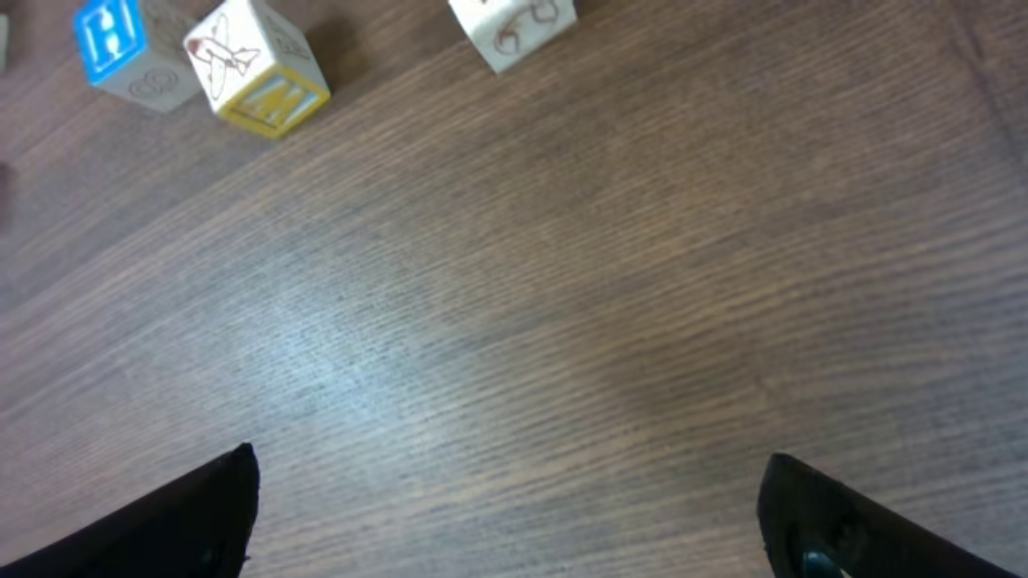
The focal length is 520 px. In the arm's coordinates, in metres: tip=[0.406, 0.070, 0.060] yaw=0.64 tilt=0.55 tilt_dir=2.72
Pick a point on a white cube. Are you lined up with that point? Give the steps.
White cube: at (508, 24)
Spot straight below the gripper: (574, 408)
Gap right in the picture ≈ -0.017 m
Gap up in the picture ≈ 0.115 m
Picture right, in the arm's axes = (cos(yaw), sin(yaw)) = (cos(0.64), sin(0.64)) = (0.802, 0.597)
Picture up, in the arm's axes = (-sin(yaw), cos(yaw)) = (-0.597, 0.802)
Move = gap right * picture right + gap up * picture up = -0.017 * (0.802, 0.597) + 0.115 * (-0.597, 0.802) = (-0.082, 0.082) m
Target = tip + move = (0.406, 0.070) + (-0.082, 0.082) = (0.324, 0.152) m
Distance to move = sqrt((-0.082)^2 + 0.082^2) = 0.116 m
Lined up (within 0.02 m)? 0.116 >= 0.02, so no
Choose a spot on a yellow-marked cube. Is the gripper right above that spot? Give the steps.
Yellow-marked cube: at (265, 87)
Spot straight below the gripper: (574, 408)
Gap right in the picture ≈ -0.103 m
Gap up in the picture ≈ 0.105 m
Picture right, in the arm's axes = (cos(yaw), sin(yaw)) = (cos(0.64), sin(0.64)) = (0.802, 0.597)
Picture up, in the arm's axes = (-sin(yaw), cos(yaw)) = (-0.597, 0.802)
Move = gap right * picture right + gap up * picture up = -0.103 * (0.802, 0.597) + 0.105 * (-0.597, 0.802) = (-0.145, 0.023) m
Target = tip + move = (0.406, 0.070) + (-0.145, 0.023) = (0.261, 0.093) m
Distance to move = sqrt((-0.145)^2 + 0.023^2) = 0.147 m
Lined up (within 0.02 m)? 0.147 >= 0.02, so no
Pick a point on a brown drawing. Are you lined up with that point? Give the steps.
Brown drawing: at (209, 48)
Spot straight below the gripper: (574, 408)
Gap right in the picture ≈ -0.119 m
Gap up in the picture ≈ 0.118 m
Picture right, in the arm's axes = (cos(yaw), sin(yaw)) = (cos(0.64), sin(0.64)) = (0.802, 0.597)
Picture up, in the arm's axes = (-sin(yaw), cos(yaw)) = (-0.597, 0.802)
Move = gap right * picture right + gap up * picture up = -0.119 * (0.802, 0.597) + 0.118 * (-0.597, 0.802) = (-0.166, 0.024) m
Target = tip + move = (0.406, 0.070) + (-0.166, 0.024) = (0.240, 0.094) m
Distance to move = sqrt((-0.166)^2 + 0.024^2) = 0.168 m
Lined up (within 0.02 m)? 0.168 >= 0.02, so no
